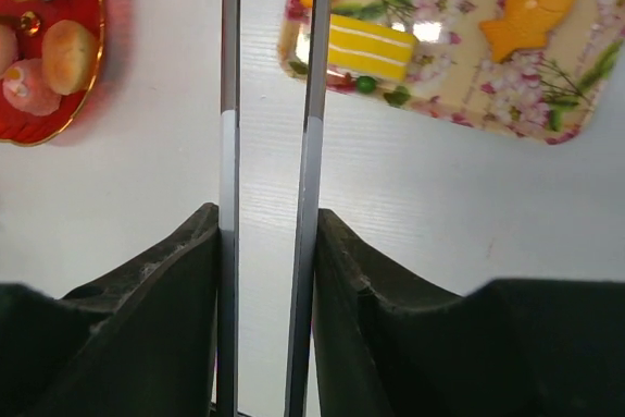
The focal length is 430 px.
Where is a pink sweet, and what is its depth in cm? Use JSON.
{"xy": [27, 93], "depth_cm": 39.8}
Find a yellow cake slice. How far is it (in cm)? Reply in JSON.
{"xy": [377, 50], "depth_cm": 28.5}
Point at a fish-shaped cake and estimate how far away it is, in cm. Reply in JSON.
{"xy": [536, 5], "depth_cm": 25.7}
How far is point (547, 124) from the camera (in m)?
0.280
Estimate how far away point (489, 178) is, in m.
0.299
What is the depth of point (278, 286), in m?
0.373
